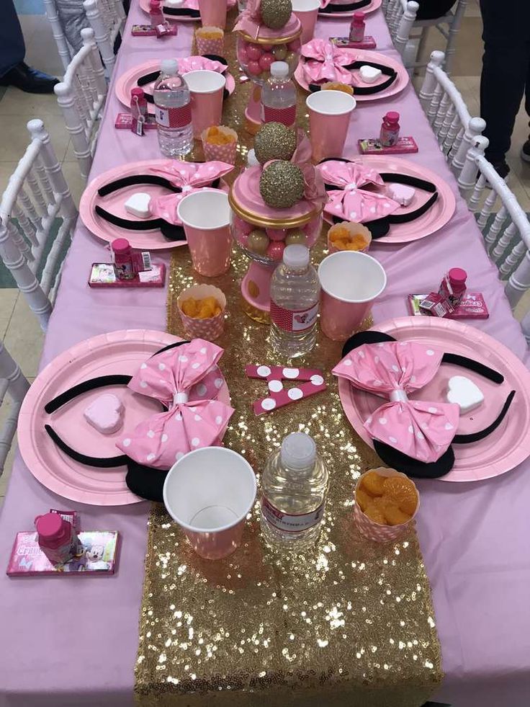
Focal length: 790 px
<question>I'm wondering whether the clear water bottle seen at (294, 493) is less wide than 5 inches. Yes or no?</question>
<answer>yes</answer>
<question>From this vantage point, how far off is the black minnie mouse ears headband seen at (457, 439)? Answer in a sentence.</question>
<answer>The black minnie mouse ears headband seen at (457, 439) lies at roughly 33.2 inches from the camera.</answer>
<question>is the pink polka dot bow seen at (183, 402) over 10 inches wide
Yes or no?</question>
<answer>no</answer>
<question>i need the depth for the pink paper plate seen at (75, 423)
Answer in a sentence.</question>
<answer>In camera coordinates, the pink paper plate seen at (75, 423) has a depth of 34.0 inches.</answer>
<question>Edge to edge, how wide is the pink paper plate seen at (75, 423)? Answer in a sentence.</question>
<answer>From the image, the width of the pink paper plate seen at (75, 423) is estimated at 7.7 inches.</answer>
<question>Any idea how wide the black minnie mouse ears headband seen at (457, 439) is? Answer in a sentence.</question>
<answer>From the image, the width of the black minnie mouse ears headband seen at (457, 439) is estimated at 6.2 inches.</answer>
